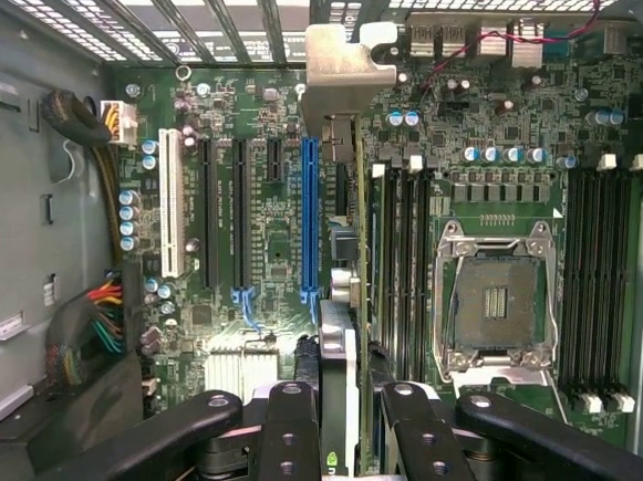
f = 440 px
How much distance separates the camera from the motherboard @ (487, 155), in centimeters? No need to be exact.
26 cm

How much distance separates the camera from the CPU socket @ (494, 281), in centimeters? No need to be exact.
27 cm

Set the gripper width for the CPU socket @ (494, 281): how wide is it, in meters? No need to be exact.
0.07 m

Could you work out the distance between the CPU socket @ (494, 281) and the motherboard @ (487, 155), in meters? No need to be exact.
0.08 m

